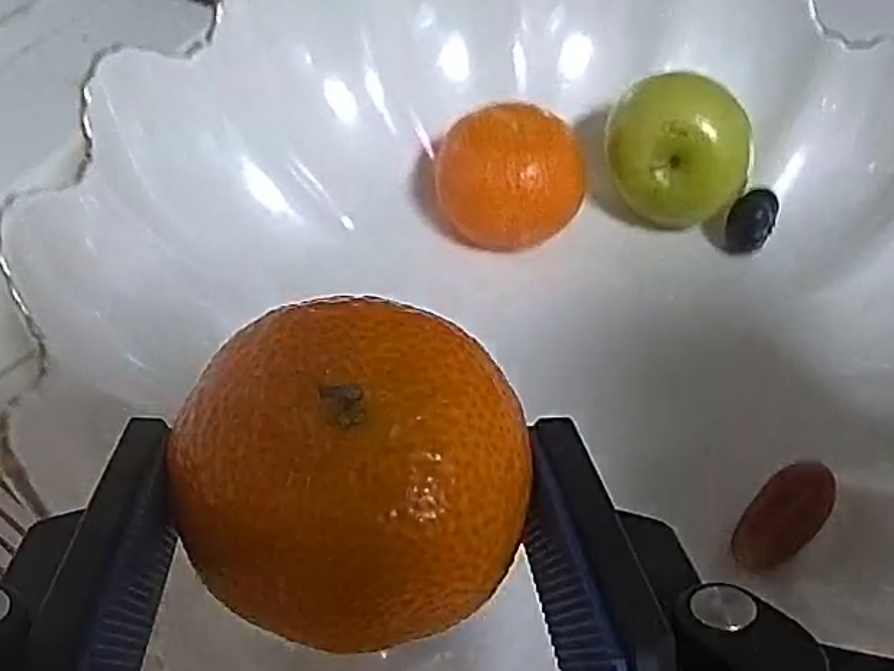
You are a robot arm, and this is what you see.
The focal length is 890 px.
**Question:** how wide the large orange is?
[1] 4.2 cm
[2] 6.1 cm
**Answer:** 1

